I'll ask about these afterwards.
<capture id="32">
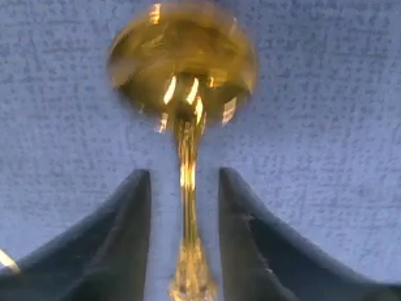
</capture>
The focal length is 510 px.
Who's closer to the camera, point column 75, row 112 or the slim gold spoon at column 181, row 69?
slim gold spoon at column 181, row 69
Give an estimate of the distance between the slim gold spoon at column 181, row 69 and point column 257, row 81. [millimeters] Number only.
28
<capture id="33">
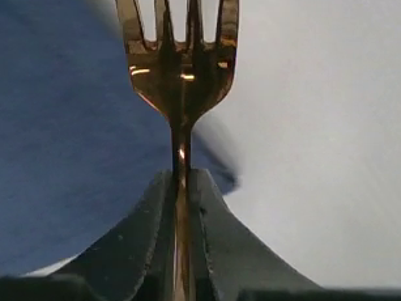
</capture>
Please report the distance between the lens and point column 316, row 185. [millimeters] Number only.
242
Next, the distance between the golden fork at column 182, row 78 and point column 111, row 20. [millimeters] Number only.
68
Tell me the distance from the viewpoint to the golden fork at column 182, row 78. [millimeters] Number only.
132
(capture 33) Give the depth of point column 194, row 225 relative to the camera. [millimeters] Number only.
100
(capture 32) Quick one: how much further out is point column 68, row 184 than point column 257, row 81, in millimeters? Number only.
34
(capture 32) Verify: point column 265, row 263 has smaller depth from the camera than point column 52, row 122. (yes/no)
yes
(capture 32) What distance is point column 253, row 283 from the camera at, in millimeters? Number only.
71
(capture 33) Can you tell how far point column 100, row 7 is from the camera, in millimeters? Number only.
184
